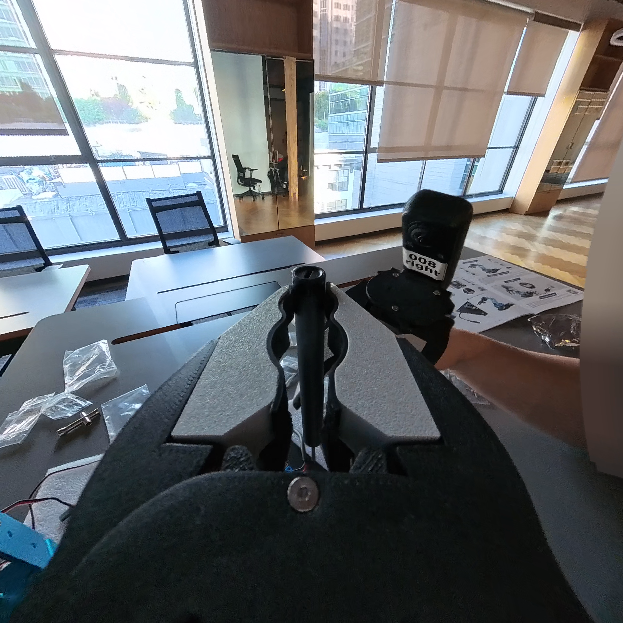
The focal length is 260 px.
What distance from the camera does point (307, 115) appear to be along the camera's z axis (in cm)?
267.5

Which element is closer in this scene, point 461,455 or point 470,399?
point 461,455

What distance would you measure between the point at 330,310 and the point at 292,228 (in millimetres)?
3260

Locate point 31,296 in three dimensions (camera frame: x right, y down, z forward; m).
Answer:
(-1.500, -0.082, 1.399)

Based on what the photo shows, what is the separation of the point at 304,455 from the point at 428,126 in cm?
485.9

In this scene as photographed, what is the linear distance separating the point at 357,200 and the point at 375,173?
18.46 inches

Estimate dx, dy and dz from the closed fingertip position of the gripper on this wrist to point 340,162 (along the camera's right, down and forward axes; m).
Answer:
(0.420, -2.121, 3.582)

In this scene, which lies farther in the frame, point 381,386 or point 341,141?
point 341,141

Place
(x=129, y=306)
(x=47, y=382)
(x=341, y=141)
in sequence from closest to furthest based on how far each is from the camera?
1. (x=47, y=382)
2. (x=129, y=306)
3. (x=341, y=141)

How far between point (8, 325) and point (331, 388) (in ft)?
5.780

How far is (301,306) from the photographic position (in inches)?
5.28

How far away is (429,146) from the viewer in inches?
157.24

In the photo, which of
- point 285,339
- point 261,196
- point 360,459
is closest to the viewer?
point 360,459

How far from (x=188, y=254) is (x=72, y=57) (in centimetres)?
214.7

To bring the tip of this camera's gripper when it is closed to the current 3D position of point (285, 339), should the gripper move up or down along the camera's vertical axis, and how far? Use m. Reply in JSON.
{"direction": "down", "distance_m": 0.026}

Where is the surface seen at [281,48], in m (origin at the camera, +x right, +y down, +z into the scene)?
(-0.291, -2.583, 2.564)

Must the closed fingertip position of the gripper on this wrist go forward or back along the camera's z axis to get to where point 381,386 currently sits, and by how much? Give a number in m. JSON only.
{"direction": "back", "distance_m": 0.076}

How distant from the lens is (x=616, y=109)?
15.896ft

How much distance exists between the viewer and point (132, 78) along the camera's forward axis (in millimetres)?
2459

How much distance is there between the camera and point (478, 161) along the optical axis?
4.847 m

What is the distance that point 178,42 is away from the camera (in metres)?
2.477

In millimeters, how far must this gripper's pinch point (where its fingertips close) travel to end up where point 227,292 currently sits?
554

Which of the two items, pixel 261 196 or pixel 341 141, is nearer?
pixel 261 196

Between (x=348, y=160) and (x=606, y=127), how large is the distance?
17.747ft

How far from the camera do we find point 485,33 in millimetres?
3494

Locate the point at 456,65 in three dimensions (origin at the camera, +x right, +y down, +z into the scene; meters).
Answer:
(1.965, -3.342, 3.545)

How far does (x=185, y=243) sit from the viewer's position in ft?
7.316
